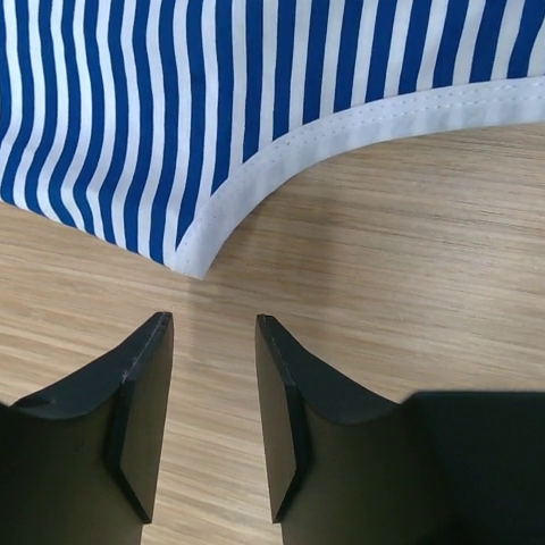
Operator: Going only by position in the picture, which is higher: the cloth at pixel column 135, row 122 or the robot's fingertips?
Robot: The cloth at pixel column 135, row 122.
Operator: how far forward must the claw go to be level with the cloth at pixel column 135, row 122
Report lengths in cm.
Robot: 6.2 centimeters.
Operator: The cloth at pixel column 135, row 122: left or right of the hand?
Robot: Left!
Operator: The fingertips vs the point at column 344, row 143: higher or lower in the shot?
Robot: Lower.
